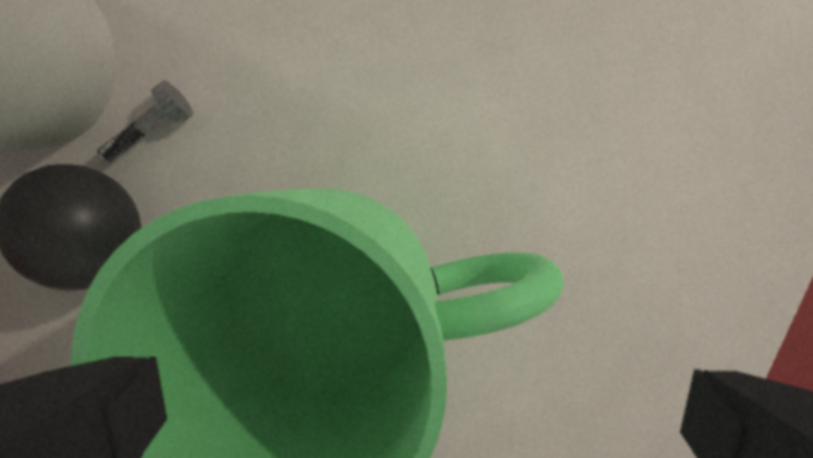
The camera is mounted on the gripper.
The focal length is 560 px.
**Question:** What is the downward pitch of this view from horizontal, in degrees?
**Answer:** 83 degrees

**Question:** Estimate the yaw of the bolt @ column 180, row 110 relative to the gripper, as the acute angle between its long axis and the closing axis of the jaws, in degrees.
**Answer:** 36 degrees

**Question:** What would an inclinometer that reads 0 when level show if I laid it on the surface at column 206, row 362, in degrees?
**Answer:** 88 degrees

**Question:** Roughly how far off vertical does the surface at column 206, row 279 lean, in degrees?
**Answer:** 2 degrees

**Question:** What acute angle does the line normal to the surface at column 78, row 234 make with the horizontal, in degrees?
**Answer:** 53 degrees

